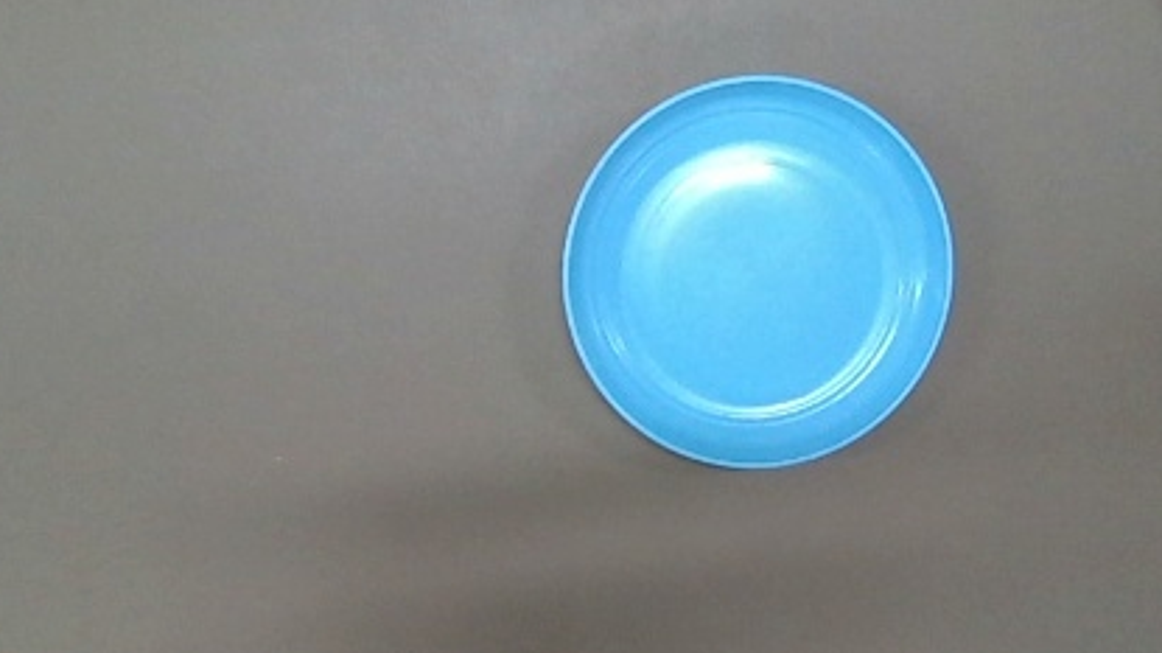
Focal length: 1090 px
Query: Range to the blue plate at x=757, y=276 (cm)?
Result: Around 56.4 cm.
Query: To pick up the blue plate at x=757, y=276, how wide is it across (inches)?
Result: Probably around 7.8 in.
